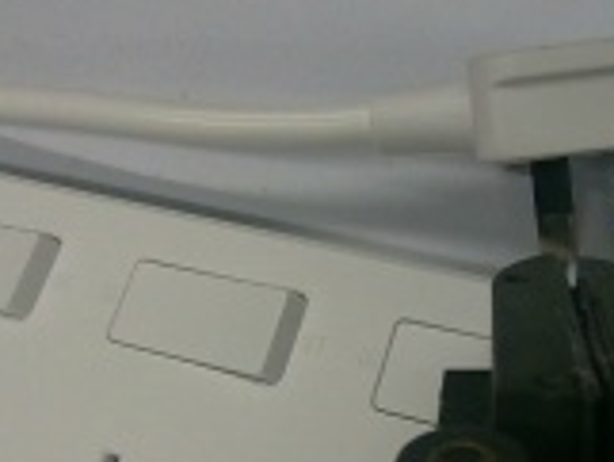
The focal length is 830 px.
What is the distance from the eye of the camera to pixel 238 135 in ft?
0.485

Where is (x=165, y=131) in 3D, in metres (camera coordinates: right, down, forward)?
(-0.023, -0.017, 0.154)

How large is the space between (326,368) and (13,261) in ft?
0.188

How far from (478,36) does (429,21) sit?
11mm

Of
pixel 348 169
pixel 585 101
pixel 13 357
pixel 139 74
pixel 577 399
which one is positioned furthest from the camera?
pixel 139 74

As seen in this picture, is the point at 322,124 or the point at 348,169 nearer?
the point at 322,124

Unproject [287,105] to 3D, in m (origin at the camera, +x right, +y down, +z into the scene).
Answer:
(-0.003, -0.025, 0.174)

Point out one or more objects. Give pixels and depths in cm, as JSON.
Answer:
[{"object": "white power strip", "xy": [32, 452], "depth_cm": 13.3}, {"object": "white plug", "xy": [593, 97], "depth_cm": 11.5}]

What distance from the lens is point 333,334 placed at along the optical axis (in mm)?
124

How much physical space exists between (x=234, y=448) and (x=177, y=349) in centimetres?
1.8

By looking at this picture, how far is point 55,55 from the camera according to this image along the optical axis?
19.9 centimetres

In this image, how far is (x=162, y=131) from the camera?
155mm

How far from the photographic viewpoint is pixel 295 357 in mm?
124

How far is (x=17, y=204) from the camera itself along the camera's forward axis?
0.152 m

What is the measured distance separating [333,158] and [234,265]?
0.131 ft

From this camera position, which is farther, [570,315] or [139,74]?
[139,74]

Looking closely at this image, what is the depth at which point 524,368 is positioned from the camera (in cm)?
7.6

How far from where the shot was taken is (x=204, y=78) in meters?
0.183
